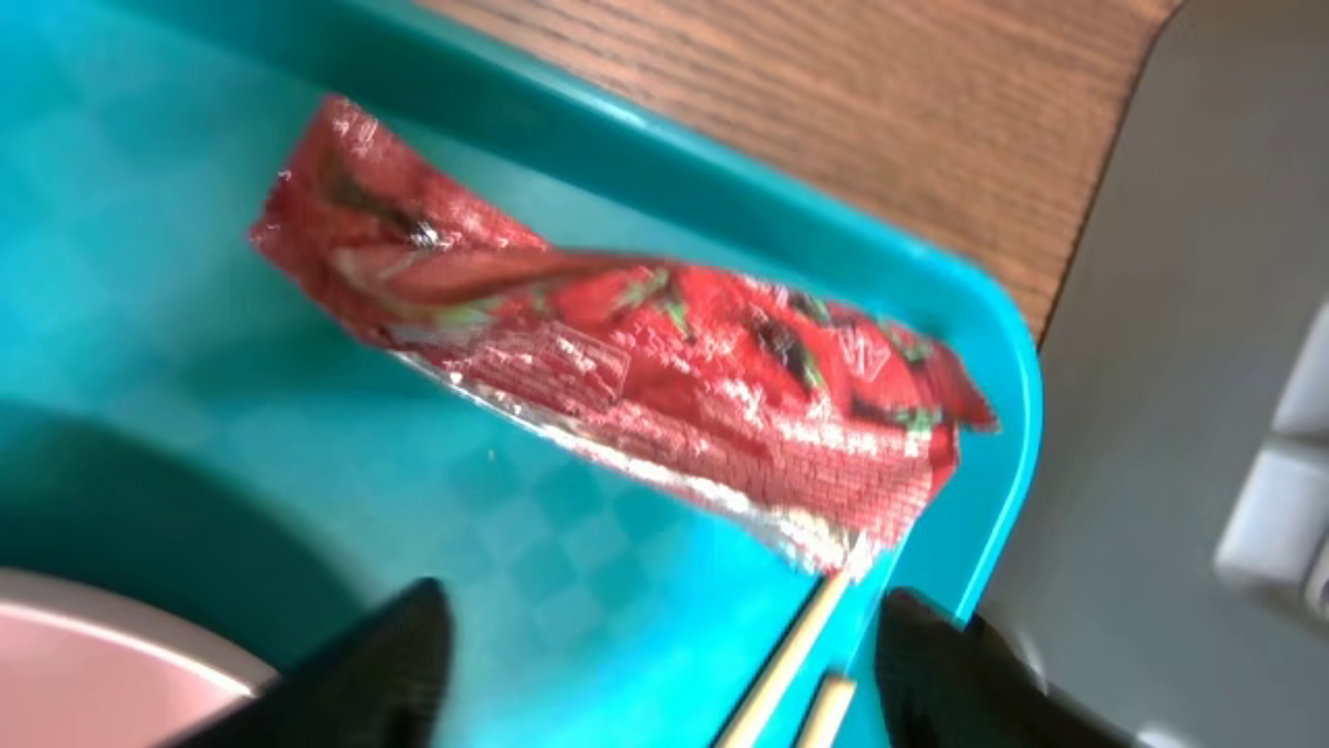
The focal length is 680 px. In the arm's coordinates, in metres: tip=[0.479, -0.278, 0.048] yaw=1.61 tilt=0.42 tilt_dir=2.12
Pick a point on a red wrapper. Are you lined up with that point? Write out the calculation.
Red wrapper: at (717, 383)
Going straight down, the gripper lands at: (575, 482)
Error right in the picture ~ 0.016 m
Error up in the picture ~ 0.028 m
Picture right, in the arm's axes = (cos(yaw), sin(yaw)) = (cos(1.61), sin(1.61)) = (-0.039, 0.999)
Picture up, in the arm's axes = (-sin(yaw), cos(yaw)) = (-0.999, -0.039)
Move = error right * picture right + error up * picture up = 0.016 * (-0.039, 0.999) + 0.028 * (-0.999, -0.039) = (-0.029, 0.015) m
Goal = tip + move = (0.479, -0.278) + (-0.029, 0.015) = (0.450, -0.263) m
Distance to move = sqrt((-0.029)**2 + 0.015**2) = 0.033 m
Lined up (within 0.02 m)? 0.033 >= 0.02, so no
